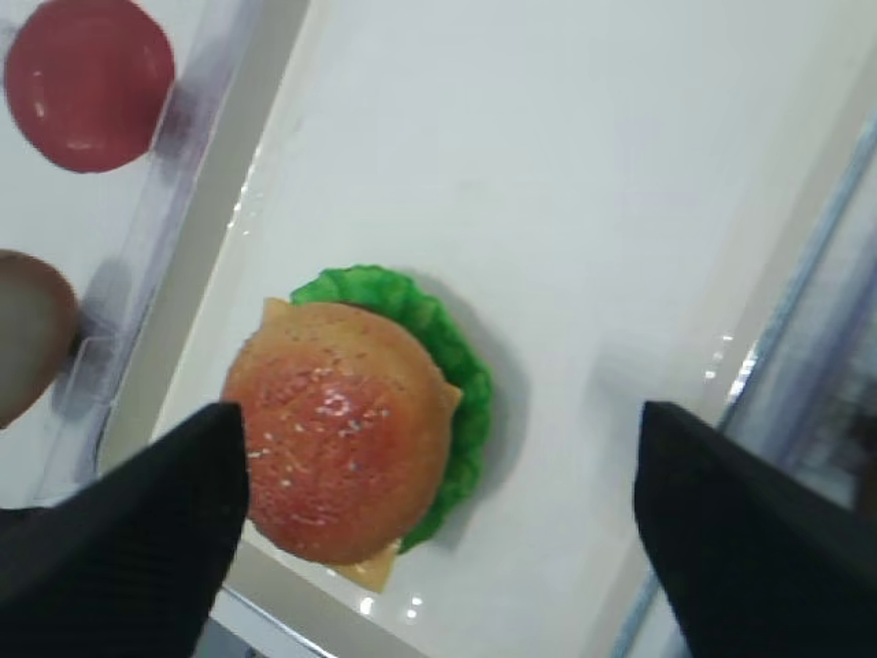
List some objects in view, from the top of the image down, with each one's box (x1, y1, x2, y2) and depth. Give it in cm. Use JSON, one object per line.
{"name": "red round object", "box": [4, 0, 175, 173], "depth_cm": 29.0}
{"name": "clear plastic bin", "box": [0, 0, 262, 507], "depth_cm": 36.5}
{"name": "brown round object", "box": [0, 251, 77, 428], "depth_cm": 33.0}
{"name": "brown round object", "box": [223, 300, 459, 565], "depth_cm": 22.5}

